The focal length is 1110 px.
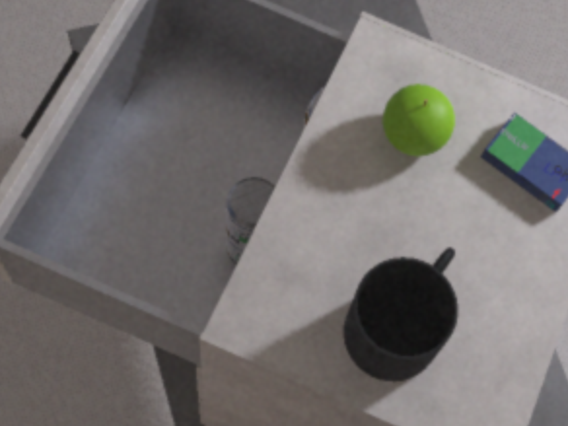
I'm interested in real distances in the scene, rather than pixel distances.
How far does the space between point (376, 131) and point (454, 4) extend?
1632 millimetres

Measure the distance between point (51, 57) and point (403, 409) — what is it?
173.1 cm

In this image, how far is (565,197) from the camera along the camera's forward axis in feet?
3.414

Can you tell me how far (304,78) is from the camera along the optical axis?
126.6cm

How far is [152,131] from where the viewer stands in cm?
124.0

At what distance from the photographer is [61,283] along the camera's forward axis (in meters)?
1.082

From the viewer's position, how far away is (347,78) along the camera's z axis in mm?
1096

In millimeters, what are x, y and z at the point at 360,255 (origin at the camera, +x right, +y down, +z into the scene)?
(72, 40, 1031)

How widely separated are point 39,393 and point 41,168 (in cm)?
125.4

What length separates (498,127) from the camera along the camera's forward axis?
42.76 inches

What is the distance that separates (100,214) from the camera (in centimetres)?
120.2

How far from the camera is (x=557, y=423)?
4.876ft

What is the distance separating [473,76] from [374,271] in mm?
275

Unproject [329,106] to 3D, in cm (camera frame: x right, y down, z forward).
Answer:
(4.5, -10.5, 108.4)
